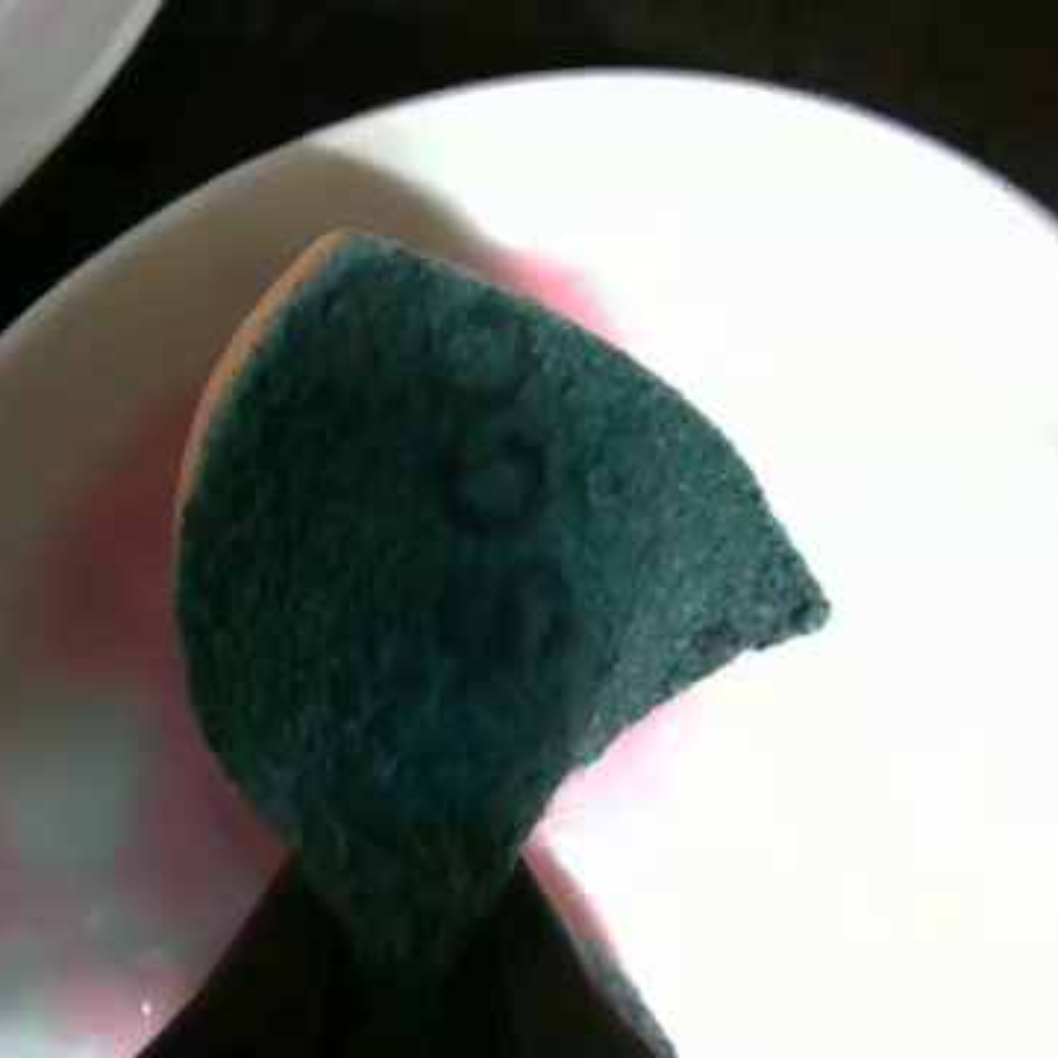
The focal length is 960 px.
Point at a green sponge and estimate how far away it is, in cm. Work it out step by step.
Pixel: (456, 589)
Endpoints: (219, 759), (641, 367)
Size in the image = sqrt((641 - 219)^2 + (759 - 367)^2) = 576 px
True size: about 4.8 cm
Distance = focal length * true size / size in the image = 960 * 4.8 / 576 = 8.0 cm
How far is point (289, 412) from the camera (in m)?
0.078
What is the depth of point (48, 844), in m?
0.101
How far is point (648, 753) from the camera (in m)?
0.119
